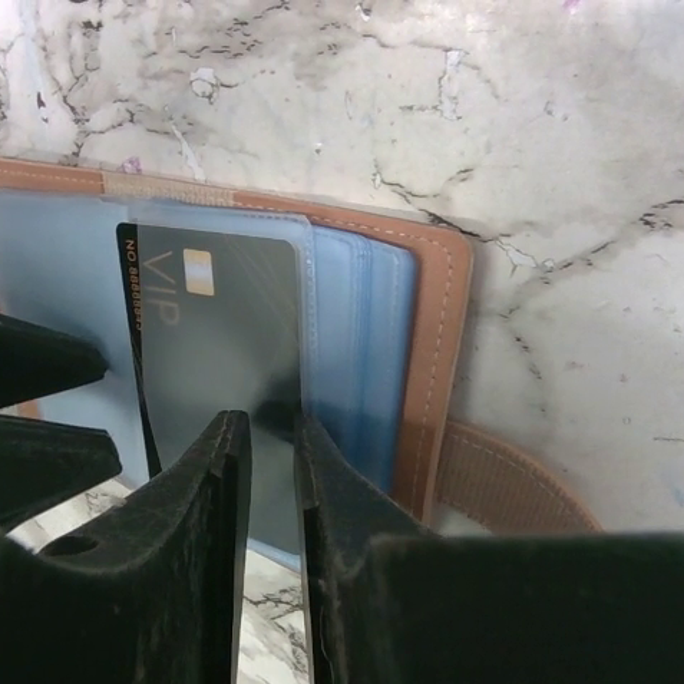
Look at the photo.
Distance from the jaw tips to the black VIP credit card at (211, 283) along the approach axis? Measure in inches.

1.2 inches forward.

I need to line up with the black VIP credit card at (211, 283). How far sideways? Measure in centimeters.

It's 1.5 centimeters left.

